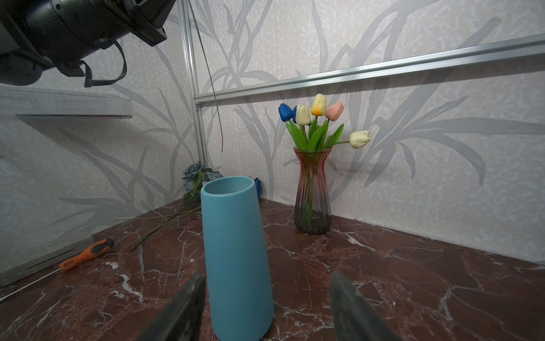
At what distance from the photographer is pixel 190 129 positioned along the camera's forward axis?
3.011 ft

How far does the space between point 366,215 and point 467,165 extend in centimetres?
25.9

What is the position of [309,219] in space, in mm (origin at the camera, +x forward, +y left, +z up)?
(506, -117, -118)

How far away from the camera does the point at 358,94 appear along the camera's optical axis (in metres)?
0.535

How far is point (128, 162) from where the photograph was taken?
723 millimetres

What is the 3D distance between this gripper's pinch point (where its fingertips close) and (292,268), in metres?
0.350

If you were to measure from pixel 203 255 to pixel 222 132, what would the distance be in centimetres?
54.1

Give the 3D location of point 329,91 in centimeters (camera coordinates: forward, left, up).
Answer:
(57.7, -19.2, 22.8)

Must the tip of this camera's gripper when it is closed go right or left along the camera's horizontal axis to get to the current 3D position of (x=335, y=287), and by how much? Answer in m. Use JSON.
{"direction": "right", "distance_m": 0.033}

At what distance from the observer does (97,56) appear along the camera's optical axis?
62.6cm

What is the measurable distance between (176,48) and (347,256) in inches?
38.18

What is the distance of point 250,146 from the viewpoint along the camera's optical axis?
799mm

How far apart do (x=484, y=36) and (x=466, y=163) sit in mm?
243

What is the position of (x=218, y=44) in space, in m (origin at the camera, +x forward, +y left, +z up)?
(0.775, 0.192, 0.482)

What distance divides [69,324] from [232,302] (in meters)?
0.307

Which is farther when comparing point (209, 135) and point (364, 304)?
point (209, 135)

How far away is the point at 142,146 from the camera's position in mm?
758

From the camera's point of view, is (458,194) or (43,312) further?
(458,194)

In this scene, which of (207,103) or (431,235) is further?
(207,103)

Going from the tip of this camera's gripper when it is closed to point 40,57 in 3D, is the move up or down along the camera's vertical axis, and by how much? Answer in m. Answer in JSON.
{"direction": "up", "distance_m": 0.183}

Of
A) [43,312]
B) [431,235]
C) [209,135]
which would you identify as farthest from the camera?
[209,135]

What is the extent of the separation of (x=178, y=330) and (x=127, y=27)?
30.6cm

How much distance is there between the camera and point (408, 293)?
336 mm

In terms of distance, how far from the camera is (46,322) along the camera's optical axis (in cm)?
32.9

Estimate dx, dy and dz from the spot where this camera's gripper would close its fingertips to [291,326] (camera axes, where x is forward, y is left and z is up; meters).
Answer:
(0.203, -0.042, -0.175)

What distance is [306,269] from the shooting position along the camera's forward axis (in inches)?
15.97

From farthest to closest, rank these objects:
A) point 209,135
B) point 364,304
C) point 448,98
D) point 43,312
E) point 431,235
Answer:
point 209,135 → point 431,235 → point 448,98 → point 43,312 → point 364,304
